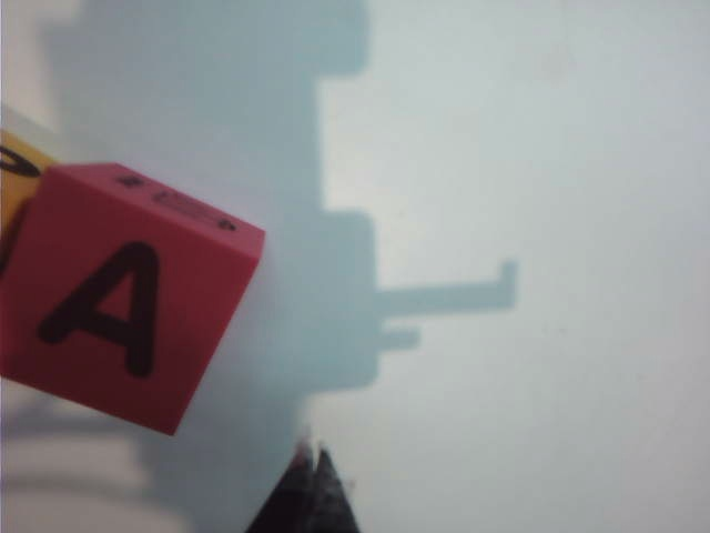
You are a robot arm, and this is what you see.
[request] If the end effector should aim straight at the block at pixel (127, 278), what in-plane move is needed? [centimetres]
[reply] 4.5 cm to the left, 1.9 cm up
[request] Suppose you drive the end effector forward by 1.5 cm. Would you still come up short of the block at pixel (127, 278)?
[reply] yes
